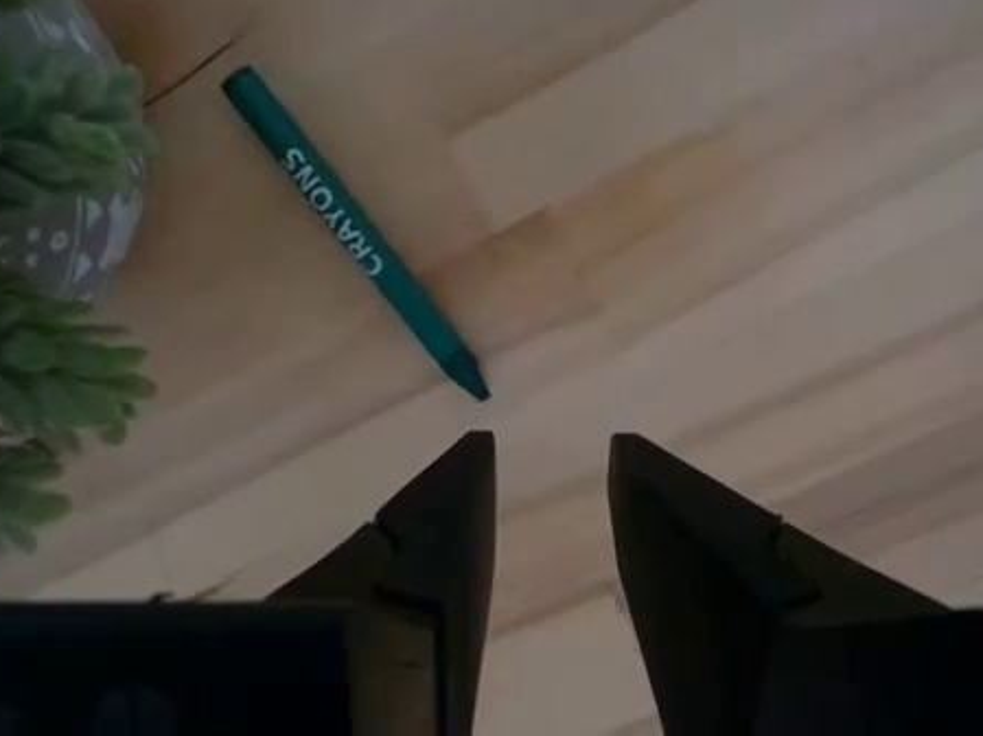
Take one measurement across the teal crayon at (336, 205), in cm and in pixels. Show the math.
Real size ≈ 8.9 cm
Edges: (233, 73), (486, 397)
Apparent size = sqrt((486 - 233)^2 + (397 - 73)^2) = 411 px
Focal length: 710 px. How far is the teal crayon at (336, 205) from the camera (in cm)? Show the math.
Depth = focal length * real size / apparent size = 710 * 8.9 / 411 = 15.4 cm
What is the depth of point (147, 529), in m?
0.182
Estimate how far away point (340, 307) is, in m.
0.164
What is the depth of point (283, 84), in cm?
14.9
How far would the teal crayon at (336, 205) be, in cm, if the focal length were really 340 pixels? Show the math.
Depth = focal length * real size / apparent size = 340 * 8.9 / 411 = 7.4 cm
